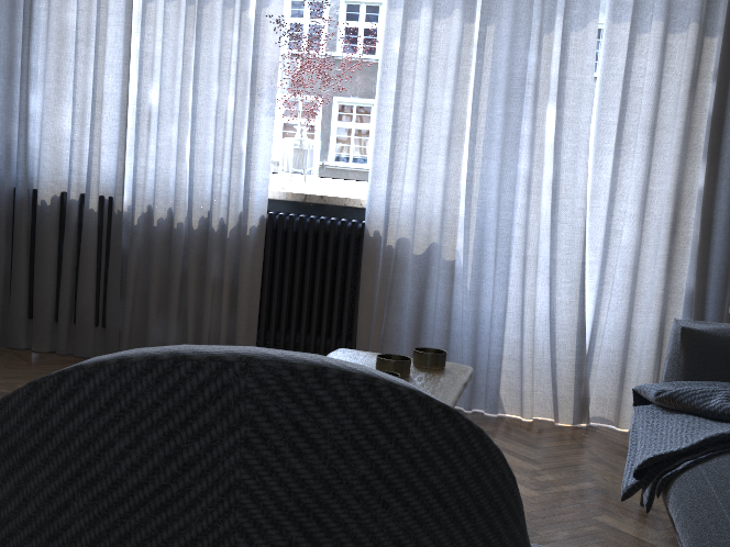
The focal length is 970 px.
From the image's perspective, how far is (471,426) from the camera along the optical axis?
0.71 m

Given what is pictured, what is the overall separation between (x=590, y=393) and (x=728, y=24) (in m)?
1.53

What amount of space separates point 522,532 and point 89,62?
3.99 meters

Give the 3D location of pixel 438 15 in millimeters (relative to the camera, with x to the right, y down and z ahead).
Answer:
(294, -1035, 3982)

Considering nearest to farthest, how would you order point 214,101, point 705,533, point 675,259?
point 705,533, point 675,259, point 214,101

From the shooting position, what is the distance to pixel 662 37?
3866mm

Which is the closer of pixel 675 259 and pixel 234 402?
pixel 234 402

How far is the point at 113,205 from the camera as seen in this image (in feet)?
14.3

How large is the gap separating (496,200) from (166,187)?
1.43 metres

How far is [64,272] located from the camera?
4416 mm

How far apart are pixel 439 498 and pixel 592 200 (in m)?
3.40

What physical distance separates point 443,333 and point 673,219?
103 centimetres

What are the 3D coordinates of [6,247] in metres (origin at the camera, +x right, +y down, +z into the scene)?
(-1.65, -0.12, 4.48)

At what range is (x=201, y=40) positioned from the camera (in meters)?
4.17

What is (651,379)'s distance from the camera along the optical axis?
13.0ft

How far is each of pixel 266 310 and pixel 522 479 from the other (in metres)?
1.56

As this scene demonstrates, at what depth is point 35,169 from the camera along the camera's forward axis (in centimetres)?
445

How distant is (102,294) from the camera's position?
4.44 m

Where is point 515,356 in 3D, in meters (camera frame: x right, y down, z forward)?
(0.62, 0.34, 4.02)

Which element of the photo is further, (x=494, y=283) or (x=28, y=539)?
(x=494, y=283)

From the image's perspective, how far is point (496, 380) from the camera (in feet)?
13.2

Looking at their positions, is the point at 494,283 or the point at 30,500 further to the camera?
the point at 494,283

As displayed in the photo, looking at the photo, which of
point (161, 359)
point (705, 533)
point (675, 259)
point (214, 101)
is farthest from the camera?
point (214, 101)
